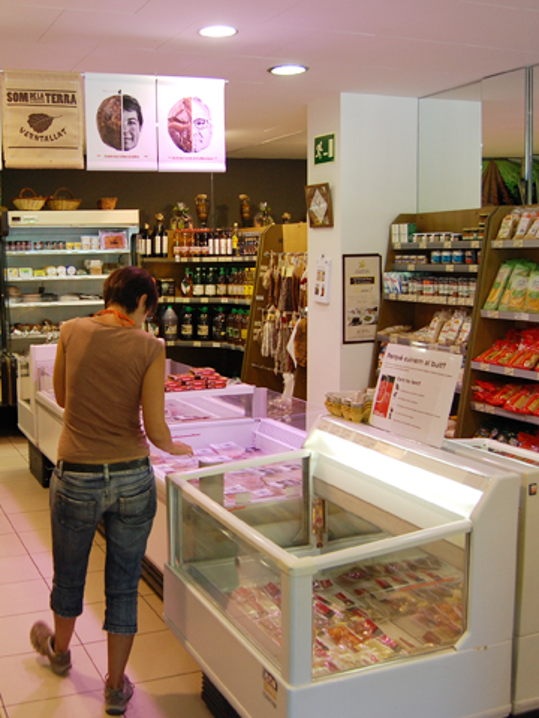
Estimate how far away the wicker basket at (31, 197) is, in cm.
824.2
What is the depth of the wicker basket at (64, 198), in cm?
842.2
